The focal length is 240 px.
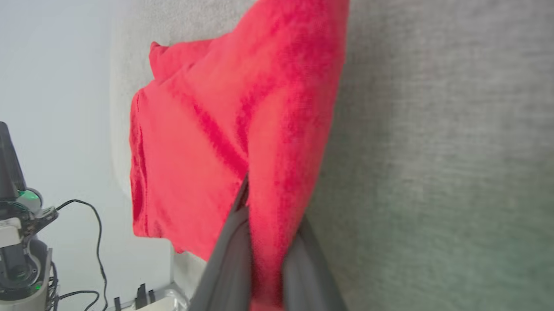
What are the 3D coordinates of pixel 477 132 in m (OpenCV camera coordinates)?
(0.063, -0.007, 0.078)

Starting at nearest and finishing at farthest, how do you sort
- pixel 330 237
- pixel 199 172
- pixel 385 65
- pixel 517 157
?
pixel 517 157 < pixel 385 65 < pixel 330 237 < pixel 199 172

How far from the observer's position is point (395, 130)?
0.310 feet

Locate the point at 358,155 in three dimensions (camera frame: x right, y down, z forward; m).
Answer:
(0.034, 0.000, 0.106)

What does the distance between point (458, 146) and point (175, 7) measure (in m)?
0.246

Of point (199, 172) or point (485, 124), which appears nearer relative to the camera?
point (485, 124)

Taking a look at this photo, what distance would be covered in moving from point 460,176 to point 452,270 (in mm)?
35

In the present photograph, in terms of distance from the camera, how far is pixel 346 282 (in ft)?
0.395

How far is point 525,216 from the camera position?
72 mm

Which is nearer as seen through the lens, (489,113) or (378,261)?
(489,113)

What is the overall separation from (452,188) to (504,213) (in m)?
0.015

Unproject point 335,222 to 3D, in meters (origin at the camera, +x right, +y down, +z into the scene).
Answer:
(0.028, 0.032, 0.119)

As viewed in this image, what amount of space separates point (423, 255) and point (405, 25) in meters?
0.085

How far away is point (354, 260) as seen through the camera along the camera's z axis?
11.5 cm

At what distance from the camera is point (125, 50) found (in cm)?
35.7

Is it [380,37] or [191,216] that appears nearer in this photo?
[380,37]

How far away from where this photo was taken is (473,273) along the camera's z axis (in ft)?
0.272

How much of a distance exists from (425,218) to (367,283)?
1.72 inches

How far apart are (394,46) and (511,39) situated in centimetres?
3.3

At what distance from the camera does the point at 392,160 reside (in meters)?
0.097

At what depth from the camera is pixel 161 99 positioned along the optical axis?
17.7 cm

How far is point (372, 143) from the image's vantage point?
0.101 m

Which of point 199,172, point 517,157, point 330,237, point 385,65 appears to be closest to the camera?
point 517,157
